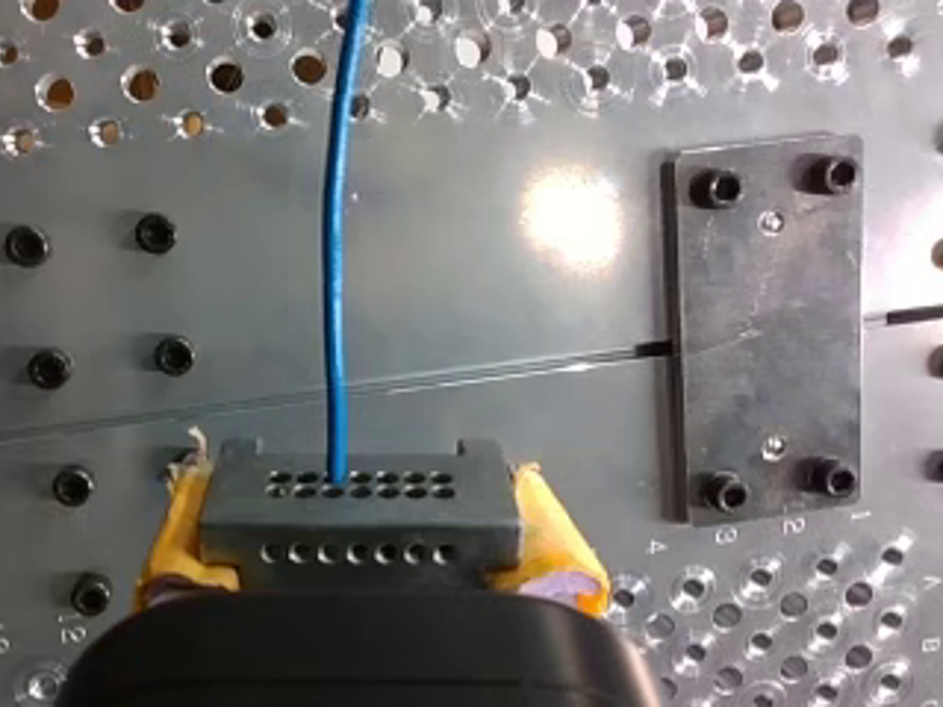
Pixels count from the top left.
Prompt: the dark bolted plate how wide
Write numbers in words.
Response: five centimetres

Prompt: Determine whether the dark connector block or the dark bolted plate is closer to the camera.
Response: the dark connector block

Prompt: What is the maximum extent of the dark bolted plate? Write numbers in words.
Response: ten centimetres

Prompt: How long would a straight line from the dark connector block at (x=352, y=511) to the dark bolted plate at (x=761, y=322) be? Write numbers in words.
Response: sixteen centimetres

